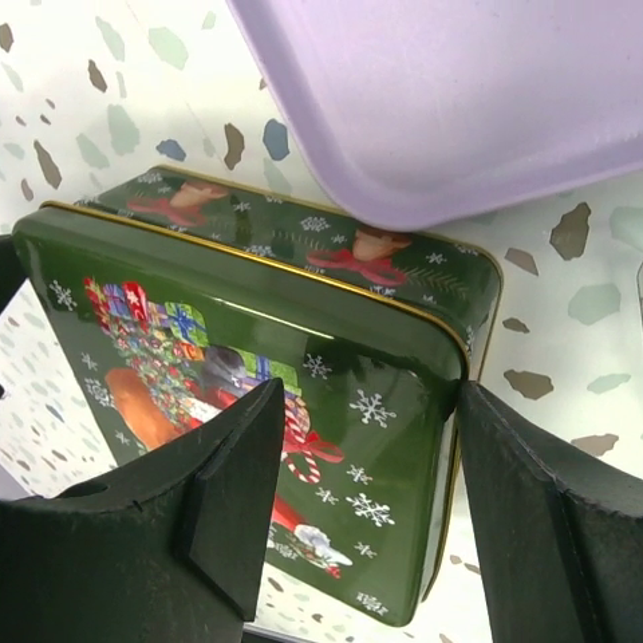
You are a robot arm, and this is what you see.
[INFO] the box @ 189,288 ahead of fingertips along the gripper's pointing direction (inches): 1.2
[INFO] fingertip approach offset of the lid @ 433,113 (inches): 3.1
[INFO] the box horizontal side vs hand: left
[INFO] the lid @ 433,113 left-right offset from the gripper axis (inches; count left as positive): -0.8
